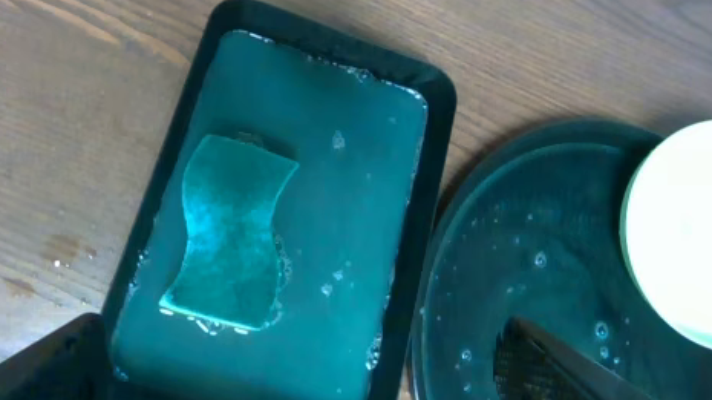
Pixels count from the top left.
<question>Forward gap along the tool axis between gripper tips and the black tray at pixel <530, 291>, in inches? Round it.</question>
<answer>About 9in.</answer>
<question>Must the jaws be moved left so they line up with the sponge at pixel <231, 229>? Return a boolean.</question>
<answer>true</answer>
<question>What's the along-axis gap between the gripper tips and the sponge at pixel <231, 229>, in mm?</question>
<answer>That'd be 198mm.</answer>
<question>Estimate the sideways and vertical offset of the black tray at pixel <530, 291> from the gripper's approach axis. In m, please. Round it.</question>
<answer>It's 0.17m right and 0.18m down.</answer>
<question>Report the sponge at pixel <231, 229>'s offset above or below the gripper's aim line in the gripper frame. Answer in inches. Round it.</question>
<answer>It's 4in down.</answer>
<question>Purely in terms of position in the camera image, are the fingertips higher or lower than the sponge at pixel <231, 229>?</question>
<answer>In the camera image, the fingertips appear lower than the sponge at pixel <231, 229>.</answer>
